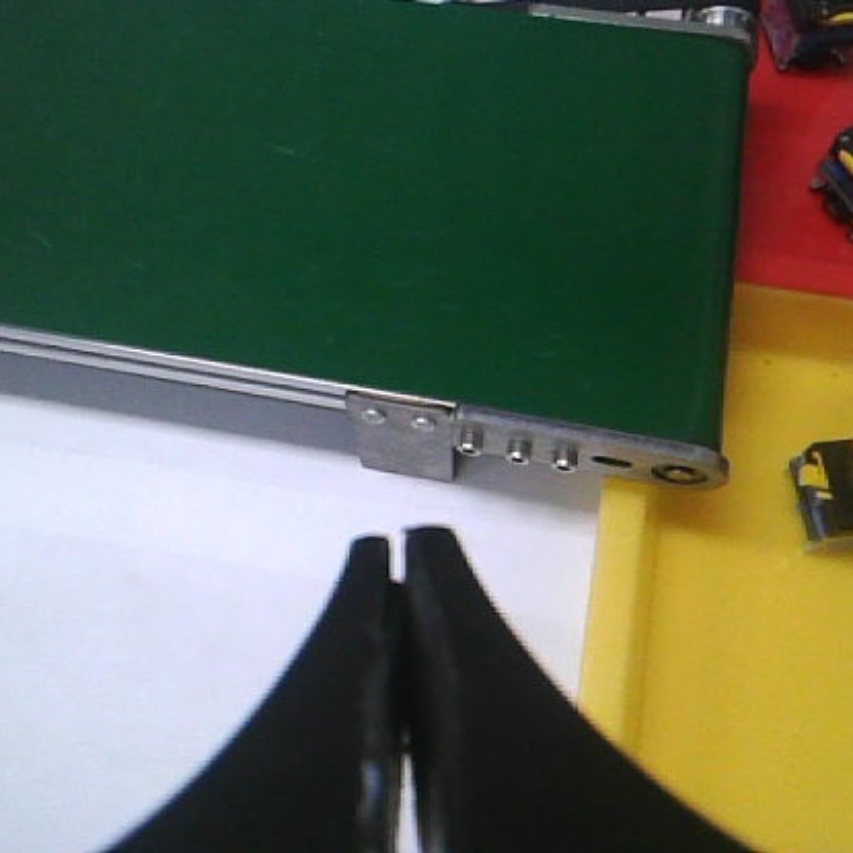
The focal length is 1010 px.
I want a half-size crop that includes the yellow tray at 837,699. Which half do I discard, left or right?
left

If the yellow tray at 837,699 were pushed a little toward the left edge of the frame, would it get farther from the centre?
no

